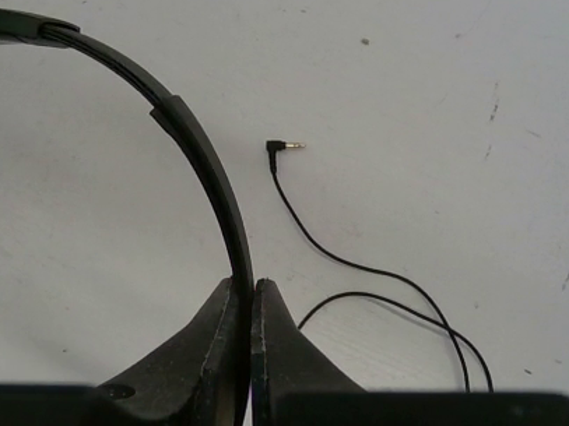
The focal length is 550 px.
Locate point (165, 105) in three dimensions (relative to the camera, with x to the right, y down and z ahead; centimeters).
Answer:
(-2.6, -2.3, 12.0)

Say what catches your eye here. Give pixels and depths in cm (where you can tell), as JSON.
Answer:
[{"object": "plug", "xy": [292, 145], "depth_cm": 40.1}, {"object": "small black on-ear headphones", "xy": [195, 155], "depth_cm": 12.3}, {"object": "thin black cord", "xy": [357, 266]}]

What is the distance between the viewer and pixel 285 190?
0.392m

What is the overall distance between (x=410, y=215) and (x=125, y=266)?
0.659 ft

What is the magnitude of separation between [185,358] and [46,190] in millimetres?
341

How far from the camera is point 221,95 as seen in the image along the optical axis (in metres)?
0.417

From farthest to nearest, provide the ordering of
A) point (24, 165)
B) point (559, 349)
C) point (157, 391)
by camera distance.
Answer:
point (24, 165), point (559, 349), point (157, 391)

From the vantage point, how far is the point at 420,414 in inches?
1.30

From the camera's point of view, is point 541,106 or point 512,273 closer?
point 512,273

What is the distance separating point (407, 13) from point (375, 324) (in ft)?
0.822

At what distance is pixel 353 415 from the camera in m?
0.033

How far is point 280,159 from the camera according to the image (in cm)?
40.0

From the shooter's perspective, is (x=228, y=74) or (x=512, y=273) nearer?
(x=512, y=273)

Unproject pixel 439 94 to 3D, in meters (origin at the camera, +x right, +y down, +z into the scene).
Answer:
(0.117, -0.090, 0.419)

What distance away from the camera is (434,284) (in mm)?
370

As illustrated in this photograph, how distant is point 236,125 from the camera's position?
16.10 inches

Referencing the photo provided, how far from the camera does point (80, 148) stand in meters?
0.401

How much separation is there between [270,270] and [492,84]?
0.730 feet
